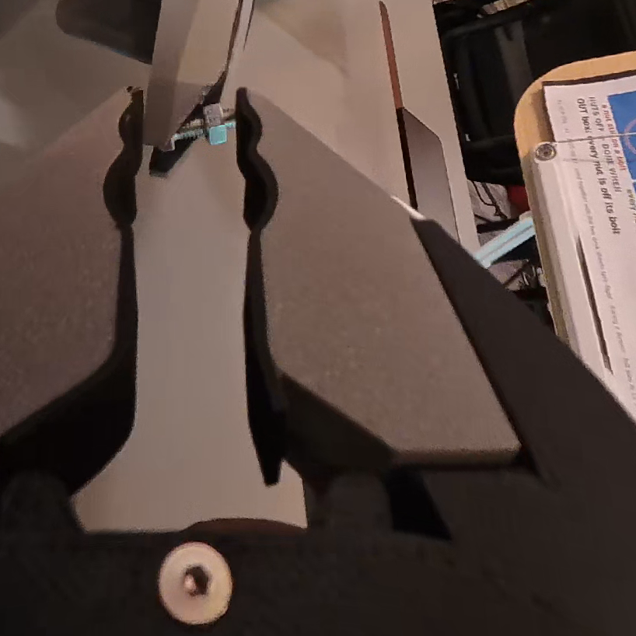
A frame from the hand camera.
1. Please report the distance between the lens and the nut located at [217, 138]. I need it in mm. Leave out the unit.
149
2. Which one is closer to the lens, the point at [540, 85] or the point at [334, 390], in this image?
point at [334, 390]
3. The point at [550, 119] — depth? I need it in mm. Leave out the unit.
439
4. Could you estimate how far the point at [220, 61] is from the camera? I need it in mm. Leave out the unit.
139
